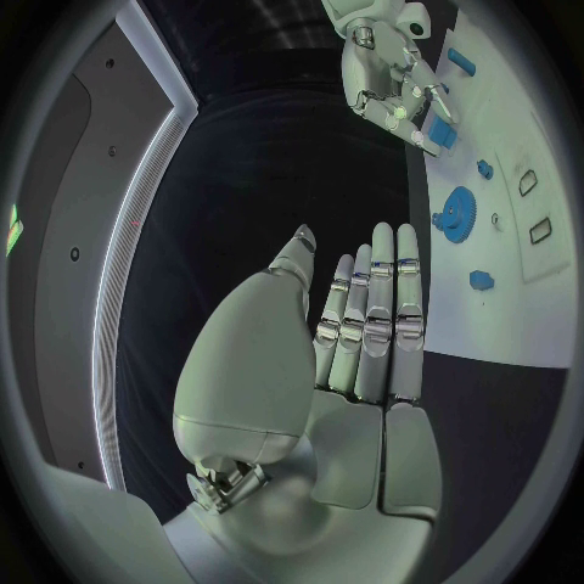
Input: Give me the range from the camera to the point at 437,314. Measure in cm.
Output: 20.0 cm
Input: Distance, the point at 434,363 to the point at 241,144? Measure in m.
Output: 0.974 m
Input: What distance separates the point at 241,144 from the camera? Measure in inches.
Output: 27.0 in
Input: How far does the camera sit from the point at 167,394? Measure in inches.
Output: 24.5 in
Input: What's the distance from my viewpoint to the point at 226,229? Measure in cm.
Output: 63.3 cm
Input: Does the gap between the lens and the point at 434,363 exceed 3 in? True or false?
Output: true
